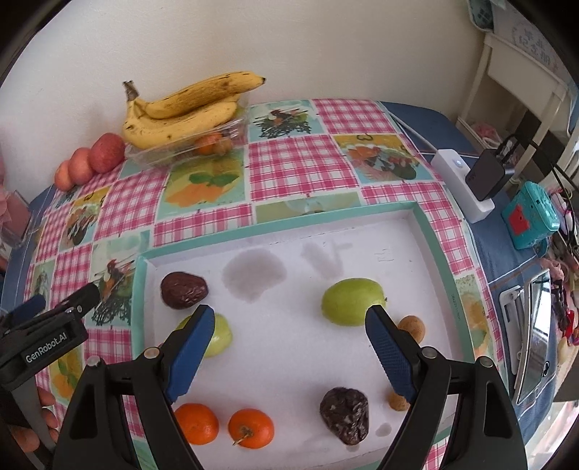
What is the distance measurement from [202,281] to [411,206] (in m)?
0.22

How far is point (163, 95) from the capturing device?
296 mm

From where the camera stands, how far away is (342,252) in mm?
212

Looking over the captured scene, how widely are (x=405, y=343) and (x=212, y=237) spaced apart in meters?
0.18

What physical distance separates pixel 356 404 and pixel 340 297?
0.276 ft

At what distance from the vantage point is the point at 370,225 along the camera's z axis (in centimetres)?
22.2

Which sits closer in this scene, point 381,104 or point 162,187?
point 162,187

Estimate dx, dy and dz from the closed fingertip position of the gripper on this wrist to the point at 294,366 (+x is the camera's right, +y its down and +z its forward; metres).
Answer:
(0.004, 0.062, 0.039)

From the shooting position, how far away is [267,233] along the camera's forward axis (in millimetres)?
208

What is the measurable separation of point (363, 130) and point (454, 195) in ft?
0.58

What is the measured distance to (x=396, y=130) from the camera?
31.1 cm

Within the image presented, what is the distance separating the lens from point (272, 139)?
304mm

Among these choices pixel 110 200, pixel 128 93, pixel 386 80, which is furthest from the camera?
pixel 386 80

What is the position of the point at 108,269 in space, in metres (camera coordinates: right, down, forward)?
(-0.232, 0.027, 0.217)

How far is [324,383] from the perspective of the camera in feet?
0.52

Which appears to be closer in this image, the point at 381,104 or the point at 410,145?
the point at 410,145

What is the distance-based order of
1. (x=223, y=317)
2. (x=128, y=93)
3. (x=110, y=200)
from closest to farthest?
(x=223, y=317) < (x=128, y=93) < (x=110, y=200)

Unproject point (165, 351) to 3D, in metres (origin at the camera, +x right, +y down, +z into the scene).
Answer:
(-0.047, 0.040, 0.069)

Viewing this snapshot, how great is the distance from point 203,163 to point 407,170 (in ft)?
0.92

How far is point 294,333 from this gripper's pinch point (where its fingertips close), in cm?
6.3

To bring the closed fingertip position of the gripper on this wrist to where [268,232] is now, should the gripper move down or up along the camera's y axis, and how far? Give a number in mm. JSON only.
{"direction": "up", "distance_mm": 52}

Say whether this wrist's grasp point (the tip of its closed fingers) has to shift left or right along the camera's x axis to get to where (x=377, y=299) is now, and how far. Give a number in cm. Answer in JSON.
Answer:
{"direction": "right", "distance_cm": 6.6}

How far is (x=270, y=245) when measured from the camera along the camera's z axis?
217 millimetres

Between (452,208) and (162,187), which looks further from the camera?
(162,187)

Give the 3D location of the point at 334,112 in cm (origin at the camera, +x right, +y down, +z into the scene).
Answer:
(8.1, -23.8, 33.1)

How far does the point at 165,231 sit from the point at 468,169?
0.42 meters

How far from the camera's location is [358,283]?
0.16 metres
